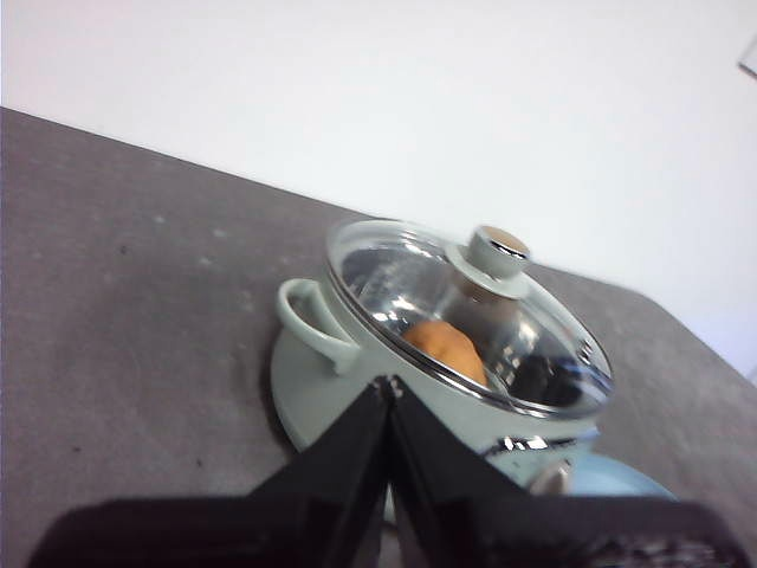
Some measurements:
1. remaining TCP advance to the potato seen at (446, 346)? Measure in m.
0.26
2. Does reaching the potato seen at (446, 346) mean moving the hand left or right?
right
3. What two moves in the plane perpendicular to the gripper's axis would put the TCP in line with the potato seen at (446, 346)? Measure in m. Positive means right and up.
(0.05, -0.12)
